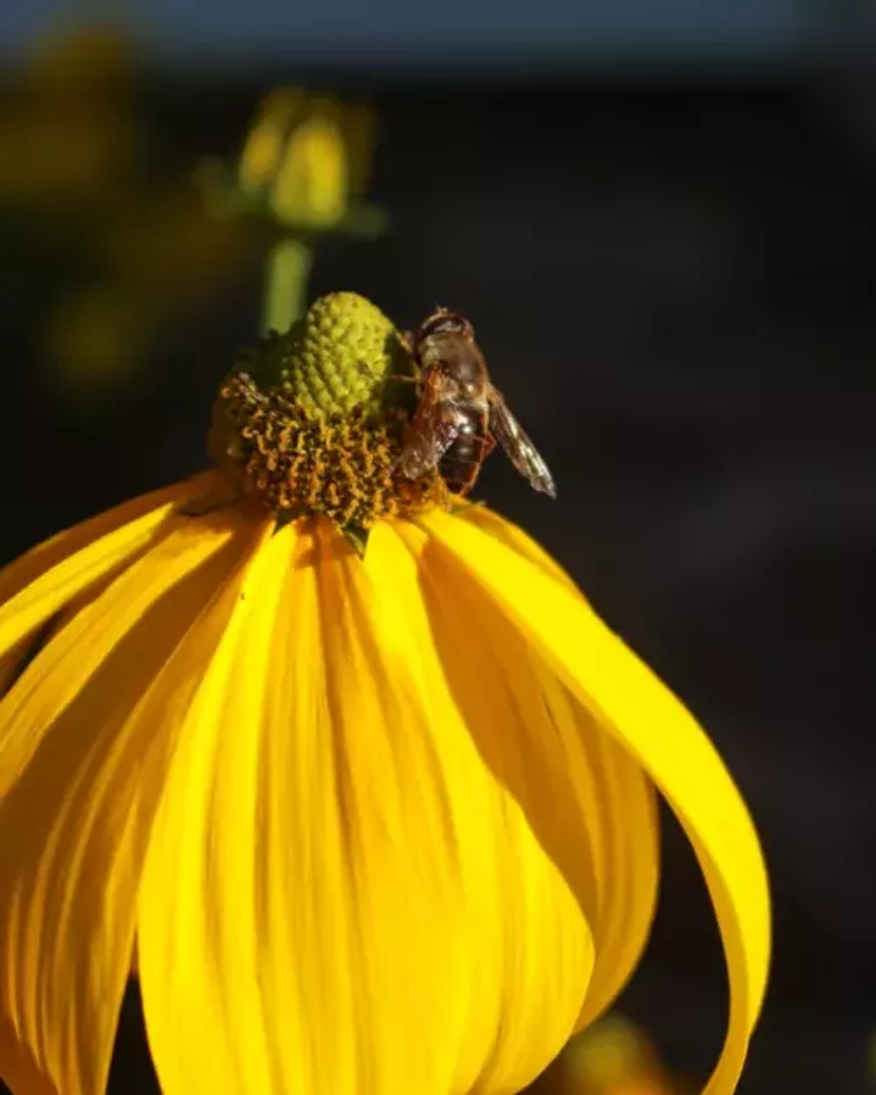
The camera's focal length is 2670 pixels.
depth from camera for the drooping petal at pixel <554, 768>
A. 0.319 metres
B. 0.189 metres
C. 0.537 metres
-> B
depth from camera for the flower disc florets
A. 0.097 metres
B. 0.194 metres
C. 0.387 metres
-> B
depth from camera for point <372, 691>
A. 0.183 metres
B. 0.375 metres
-> A
depth from camera for the bee at pixel <461, 412>
A. 0.802 metres
B. 0.396 metres
C. 0.196 metres
-> C
